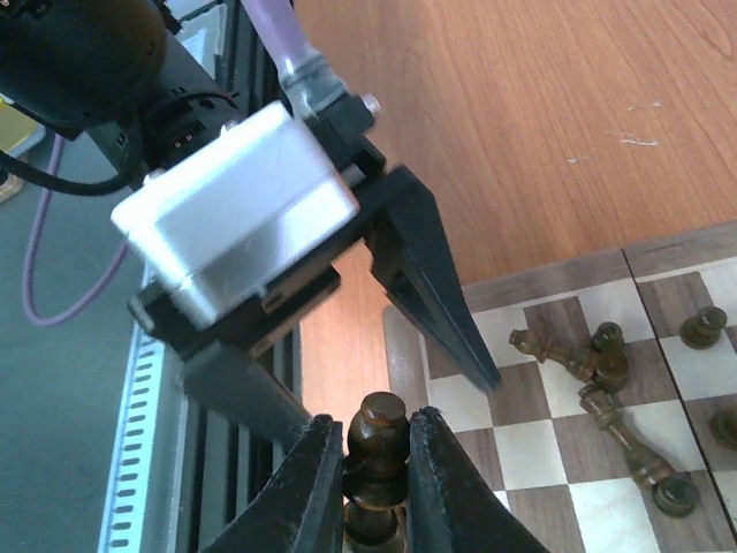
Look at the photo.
[INFO] front-most of point <613, 35>, point <181, 96>: point <181, 96>
[INFO] estimated depth of point <379, 252>: 187 millimeters
[INFO] point <379, 252> / point <613, 35> distance: 290 millimeters
[INFO] point <225, 333> camera distance: 155 millimeters
[INFO] front-most of point <531, 391>, point <275, 437>: point <275, 437>
